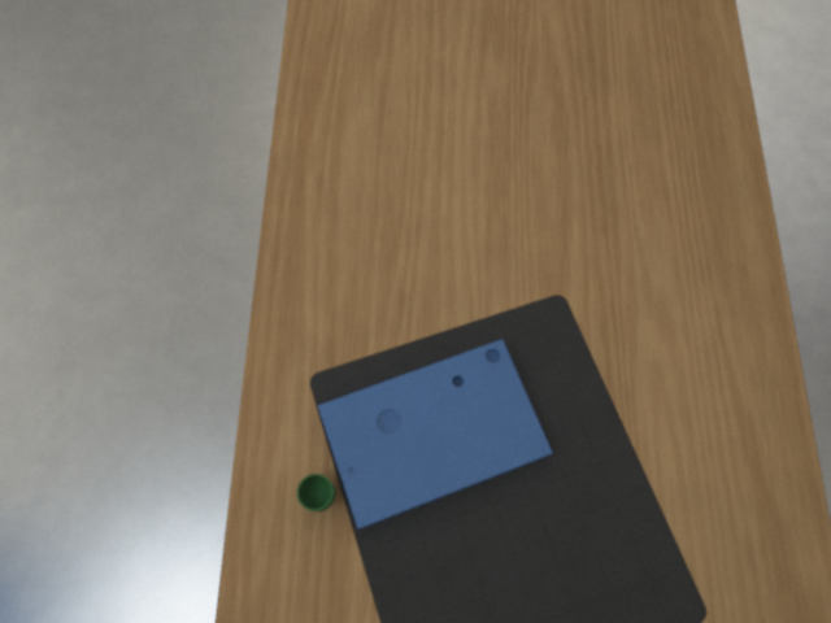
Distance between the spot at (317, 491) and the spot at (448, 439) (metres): 0.127 meters
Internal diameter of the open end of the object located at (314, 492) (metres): 0.029 meters
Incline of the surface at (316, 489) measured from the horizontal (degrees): 0°
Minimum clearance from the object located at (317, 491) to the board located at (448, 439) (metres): 0.009 meters
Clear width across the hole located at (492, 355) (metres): 0.014 meters
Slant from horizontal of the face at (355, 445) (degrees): 0°
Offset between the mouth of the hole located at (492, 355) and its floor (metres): 0.007 meters
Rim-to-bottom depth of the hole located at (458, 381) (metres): 0.011 meters
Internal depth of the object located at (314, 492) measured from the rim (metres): 0.021 meters
